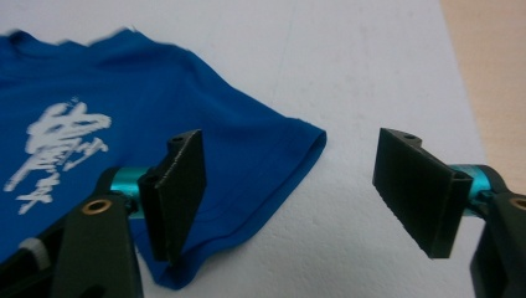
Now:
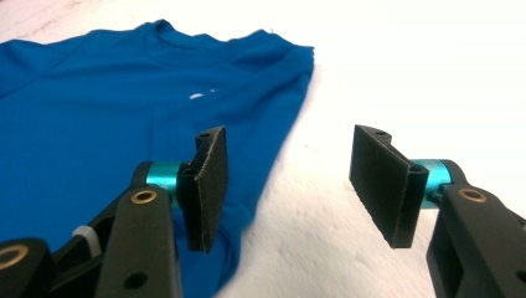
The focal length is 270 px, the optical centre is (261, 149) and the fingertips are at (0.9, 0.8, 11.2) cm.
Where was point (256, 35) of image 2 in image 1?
[121, 35]
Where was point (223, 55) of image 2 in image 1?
[87, 58]
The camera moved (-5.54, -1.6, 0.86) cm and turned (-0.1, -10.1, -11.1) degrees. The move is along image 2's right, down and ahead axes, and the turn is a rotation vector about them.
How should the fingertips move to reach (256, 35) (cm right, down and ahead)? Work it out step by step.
Same point in image 1: (121, 35)
Lens distortion: small
Corrected for the turn = (121, 35) rotated by (0.1, 10.1, 11.1) degrees = (199, 23)
Parallax in x = 199 - 256 = -57 px
Pixels from centre = 199 - 261 = -62 px
Depth = (focal length * move right - pixels from centre * move ahead) / parallax = (270 * (-5.54) - (-62) * 0.86) / (-57) = (-1495.8 - (-53.32)) / (-57) = -1442.48 / (-57) = 25.3 cm
Right of the camera = (x - centre x) * depth / focal length = (256 - 261) * 25.3 / 270 = -0.5 cm
Down from the camera = (y - centre y) * depth / focal length = (35 - 149) * 25.3 / 270 = -10.7 cm
From the fingertips = (right, down, depth) - fingertips = (-0.5, -10.7, 25.3) - (0.9, 0.8, 11.2) = (-1.4, -11.5, 14.1) cm
Between the fingers? no
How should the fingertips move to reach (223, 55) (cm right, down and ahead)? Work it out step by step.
Same point in image 1: (87, 58)
Lens distortion: small
Corrected for the turn = (87, 58) rotated by (0.1, 10.1, 11.1) degrees = (166, 40)
Parallax in x = 166 - 223 = -57 px
Pixels from centre = 166 - 261 = -95 px
Depth = (focal length * move right - pixels from centre * move ahead) / parallax = (270 * (-5.54) - (-95) * 0.86) / (-57) = (-1495.8 - (-81.7)) / (-57) = -1414.1 / (-57) = 24.8 cm
Right of the camera = (x - centre x) * depth / focal length = (223 - 261) * 24.8 / 270 = -3.5 cm
Down from the camera = (y - centre y) * depth / focal length = (55 - 149) * 24.8 / 270 = -8.6 cm
From the fingertips = (right, down, depth) - fingertips = (-3.5, -8.6, 24.8) - (0.9, 0.8, 11.2) = (-4.4, -9.4, 13.6) cm
Between the fingers? no
